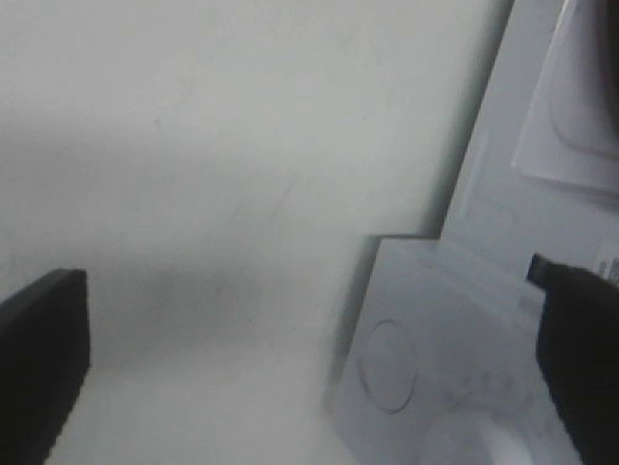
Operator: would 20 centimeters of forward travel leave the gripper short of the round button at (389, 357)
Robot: no
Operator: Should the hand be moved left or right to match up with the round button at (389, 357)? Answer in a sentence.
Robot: Relative to my fingers, the round button at (389, 357) is on my right.
